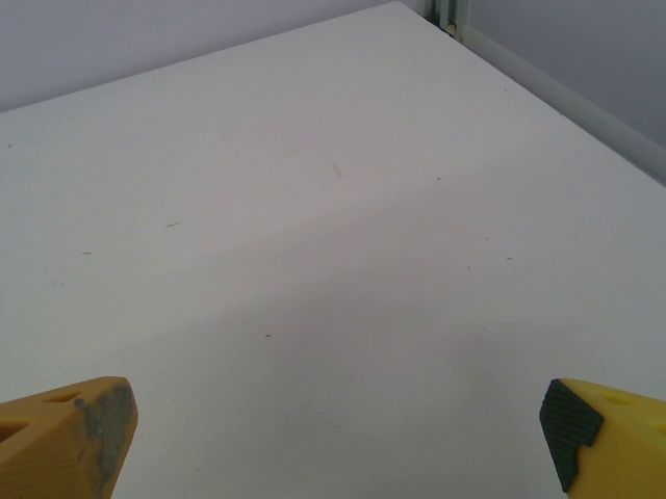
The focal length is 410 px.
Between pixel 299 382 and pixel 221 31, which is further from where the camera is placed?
pixel 221 31

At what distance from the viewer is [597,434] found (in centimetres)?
7.6

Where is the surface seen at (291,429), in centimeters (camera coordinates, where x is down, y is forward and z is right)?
(7.2, 16.1, -1.7)

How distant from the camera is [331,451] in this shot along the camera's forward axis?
154 mm

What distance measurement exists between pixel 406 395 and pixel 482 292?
0.062m

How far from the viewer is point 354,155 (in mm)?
270

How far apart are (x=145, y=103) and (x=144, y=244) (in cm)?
17.8

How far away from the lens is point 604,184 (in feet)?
0.744

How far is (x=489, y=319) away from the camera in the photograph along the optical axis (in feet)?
0.595

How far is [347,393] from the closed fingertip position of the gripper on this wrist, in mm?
78

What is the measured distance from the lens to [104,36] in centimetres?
37.3

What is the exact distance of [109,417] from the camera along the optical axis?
0.282 feet

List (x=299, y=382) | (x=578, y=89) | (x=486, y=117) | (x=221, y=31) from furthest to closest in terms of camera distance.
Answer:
1. (x=221, y=31)
2. (x=578, y=89)
3. (x=486, y=117)
4. (x=299, y=382)

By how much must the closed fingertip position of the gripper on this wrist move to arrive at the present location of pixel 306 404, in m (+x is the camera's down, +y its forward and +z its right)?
(0.028, 0.073, -0.013)

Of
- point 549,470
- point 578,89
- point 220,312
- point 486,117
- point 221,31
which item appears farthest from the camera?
point 221,31

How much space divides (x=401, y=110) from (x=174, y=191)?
0.170m

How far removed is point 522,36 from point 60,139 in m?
0.408

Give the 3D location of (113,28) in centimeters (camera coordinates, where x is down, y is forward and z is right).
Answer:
(-20.3, 37.1, -20.4)

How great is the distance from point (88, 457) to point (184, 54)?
1.373 ft

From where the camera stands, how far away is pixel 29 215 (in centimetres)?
27.1

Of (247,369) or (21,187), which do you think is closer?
(247,369)

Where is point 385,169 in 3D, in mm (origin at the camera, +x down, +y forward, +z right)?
(-50, 257, 32)

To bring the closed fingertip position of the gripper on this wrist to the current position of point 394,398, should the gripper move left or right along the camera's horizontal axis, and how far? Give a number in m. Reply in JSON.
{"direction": "right", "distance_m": 0.023}

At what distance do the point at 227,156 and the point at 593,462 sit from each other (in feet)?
0.875

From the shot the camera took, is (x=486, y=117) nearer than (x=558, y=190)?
No

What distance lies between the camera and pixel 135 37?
382 millimetres

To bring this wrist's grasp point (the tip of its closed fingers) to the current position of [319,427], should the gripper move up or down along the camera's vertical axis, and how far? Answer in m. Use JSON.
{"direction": "down", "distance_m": 0.035}
